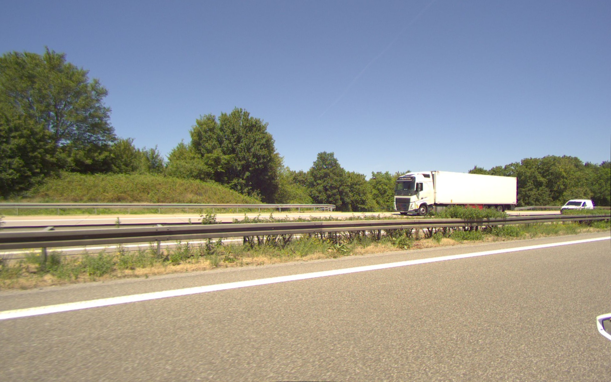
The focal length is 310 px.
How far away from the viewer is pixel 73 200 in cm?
2410

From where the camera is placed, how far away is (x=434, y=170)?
2905 cm

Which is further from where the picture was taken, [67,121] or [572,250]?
[67,121]

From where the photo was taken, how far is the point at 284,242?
8328mm

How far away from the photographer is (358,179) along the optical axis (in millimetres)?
75416

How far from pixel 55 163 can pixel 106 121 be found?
6.22 meters

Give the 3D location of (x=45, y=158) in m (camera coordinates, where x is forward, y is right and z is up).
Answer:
(25.01, -20.90, 2.68)

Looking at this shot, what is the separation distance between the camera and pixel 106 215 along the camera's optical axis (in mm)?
19155

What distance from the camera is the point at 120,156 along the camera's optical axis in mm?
31261

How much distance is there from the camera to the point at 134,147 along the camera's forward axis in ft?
105

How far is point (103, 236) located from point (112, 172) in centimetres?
2645

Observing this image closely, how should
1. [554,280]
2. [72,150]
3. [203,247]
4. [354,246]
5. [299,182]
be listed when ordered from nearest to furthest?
[554,280]
[203,247]
[354,246]
[72,150]
[299,182]

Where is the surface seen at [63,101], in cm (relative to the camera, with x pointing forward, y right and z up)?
(2806, -2190, 788)

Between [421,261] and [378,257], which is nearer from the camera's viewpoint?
[421,261]

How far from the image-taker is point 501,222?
14112mm

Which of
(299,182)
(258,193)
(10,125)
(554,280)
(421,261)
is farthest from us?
(299,182)

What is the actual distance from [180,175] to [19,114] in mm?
12533

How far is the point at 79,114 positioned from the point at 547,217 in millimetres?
33937

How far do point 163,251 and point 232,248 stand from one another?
163 cm

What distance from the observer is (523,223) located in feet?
48.4

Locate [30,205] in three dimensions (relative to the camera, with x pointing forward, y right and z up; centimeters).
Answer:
(2196, -1945, -84)

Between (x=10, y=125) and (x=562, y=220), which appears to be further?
(x=10, y=125)

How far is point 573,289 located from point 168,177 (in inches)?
1237
